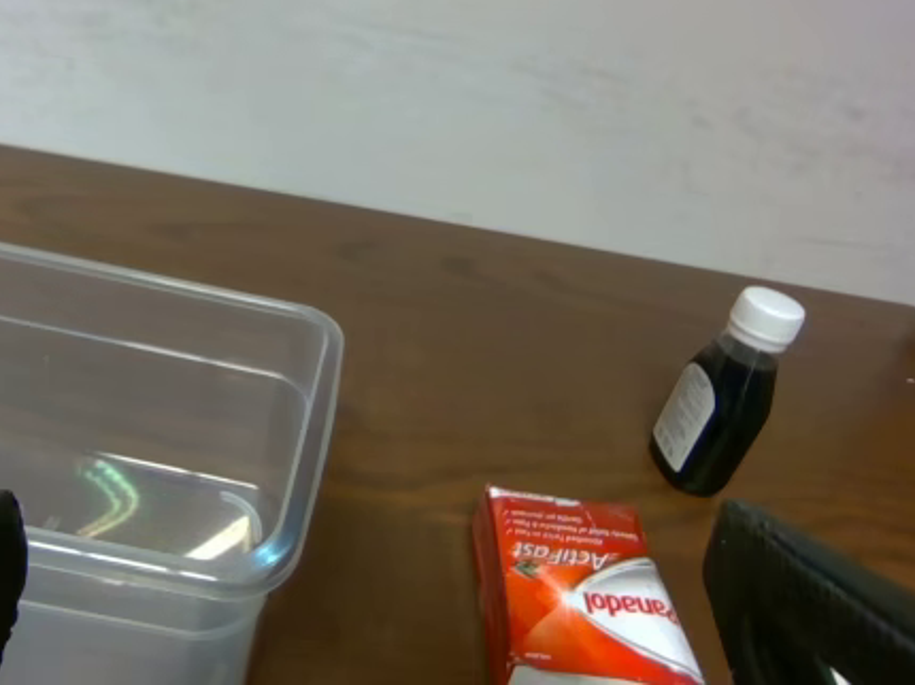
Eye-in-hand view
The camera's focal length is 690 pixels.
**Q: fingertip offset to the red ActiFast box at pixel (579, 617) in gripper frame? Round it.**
Right: 8 centimetres, then down: 14 centimetres, then forward: 11 centimetres.

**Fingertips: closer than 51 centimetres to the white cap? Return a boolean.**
True

